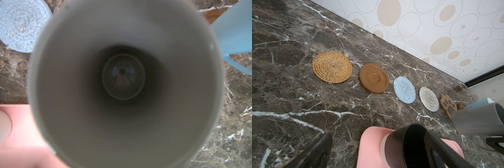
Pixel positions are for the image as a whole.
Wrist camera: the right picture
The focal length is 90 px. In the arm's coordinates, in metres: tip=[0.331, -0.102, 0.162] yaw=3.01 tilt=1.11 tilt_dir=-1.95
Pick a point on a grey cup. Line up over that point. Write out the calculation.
Grey cup: pixel (481, 117)
Spot straight below the gripper: (346, 146)
Gap right in the image ≈ 0.331 m
Gap up in the image ≈ 0.059 m
Image right, in the arm's axes = (cos(yaw), sin(yaw)) = (cos(3.01), sin(3.01)) = (-0.991, 0.131)
Image up, in the arm's axes = (-sin(yaw), cos(yaw)) = (-0.131, -0.991)
Move = gap right · image right + gap up · image up = 0.331 · (-0.991, 0.131) + 0.059 · (-0.131, -0.991) = (-0.336, -0.015) m
New position = tip + move = (0.331, -0.102) + (-0.336, -0.015) = (-0.005, -0.117) m
Distance to move = √((-0.336)² + (-0.015)²) = 0.336 m
Already lined up (within 0.02 m)? 0.336 ≥ 0.02, so no
